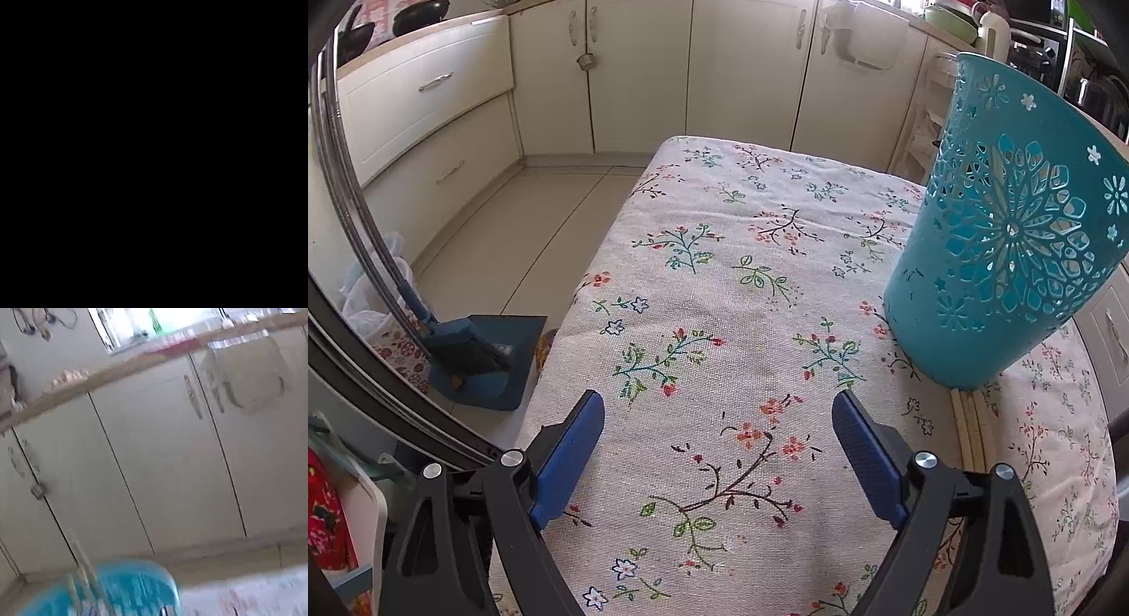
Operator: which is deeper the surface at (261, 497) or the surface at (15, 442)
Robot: the surface at (15, 442)
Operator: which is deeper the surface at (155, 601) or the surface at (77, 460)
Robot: the surface at (77, 460)
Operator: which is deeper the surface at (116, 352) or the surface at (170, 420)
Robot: the surface at (116, 352)
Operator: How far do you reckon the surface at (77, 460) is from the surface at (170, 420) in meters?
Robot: 0.38 m
